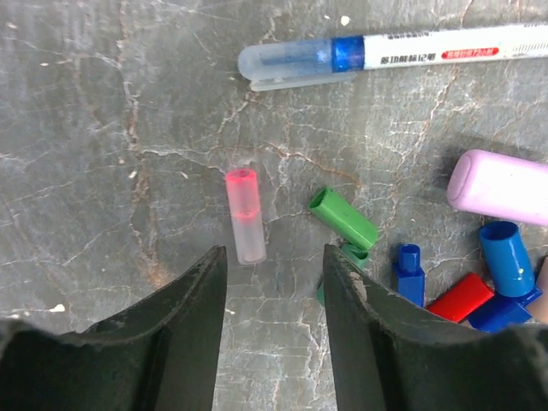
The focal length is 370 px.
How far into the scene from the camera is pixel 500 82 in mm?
136

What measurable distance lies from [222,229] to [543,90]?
0.454 ft

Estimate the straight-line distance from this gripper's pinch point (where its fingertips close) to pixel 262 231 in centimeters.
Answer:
1.7

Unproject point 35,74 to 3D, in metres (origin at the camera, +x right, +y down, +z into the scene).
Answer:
(-0.090, -0.050, 0.141)

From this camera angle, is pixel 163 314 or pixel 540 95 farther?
pixel 540 95

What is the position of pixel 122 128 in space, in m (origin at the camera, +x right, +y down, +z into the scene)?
(-0.060, -0.031, 0.148)

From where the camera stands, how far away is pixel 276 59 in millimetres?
128

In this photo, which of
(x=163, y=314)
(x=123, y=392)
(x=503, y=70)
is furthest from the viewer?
(x=503, y=70)

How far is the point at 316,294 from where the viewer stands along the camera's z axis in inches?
6.92

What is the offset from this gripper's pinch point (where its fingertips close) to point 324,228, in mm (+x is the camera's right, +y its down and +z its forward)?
(22, -9, 13)

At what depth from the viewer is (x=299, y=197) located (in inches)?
6.18

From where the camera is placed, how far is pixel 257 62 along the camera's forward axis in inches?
5.09

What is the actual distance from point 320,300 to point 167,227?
0.079m

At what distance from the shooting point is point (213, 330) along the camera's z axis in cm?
11.1

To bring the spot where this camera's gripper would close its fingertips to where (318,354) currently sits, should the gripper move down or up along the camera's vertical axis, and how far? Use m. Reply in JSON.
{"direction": "down", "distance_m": 0.058}

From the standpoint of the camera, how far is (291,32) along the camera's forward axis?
0.434 feet

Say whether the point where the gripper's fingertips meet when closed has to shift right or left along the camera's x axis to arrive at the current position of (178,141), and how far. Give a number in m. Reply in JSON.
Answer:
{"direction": "left", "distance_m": 0.038}

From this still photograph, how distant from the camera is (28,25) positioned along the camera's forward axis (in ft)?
0.439

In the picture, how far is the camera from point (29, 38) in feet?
0.444

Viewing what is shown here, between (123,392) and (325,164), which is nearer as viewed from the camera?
(123,392)

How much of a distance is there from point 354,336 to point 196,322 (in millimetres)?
37

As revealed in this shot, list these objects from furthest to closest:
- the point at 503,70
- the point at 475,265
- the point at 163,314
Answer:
the point at 475,265 → the point at 503,70 → the point at 163,314

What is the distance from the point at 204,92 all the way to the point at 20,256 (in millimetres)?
118

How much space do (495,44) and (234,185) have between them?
105 millimetres

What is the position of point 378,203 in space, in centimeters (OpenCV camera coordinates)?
(4.4, -0.1, 15.7)

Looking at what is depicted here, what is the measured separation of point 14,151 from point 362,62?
142 millimetres

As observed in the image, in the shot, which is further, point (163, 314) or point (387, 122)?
point (387, 122)
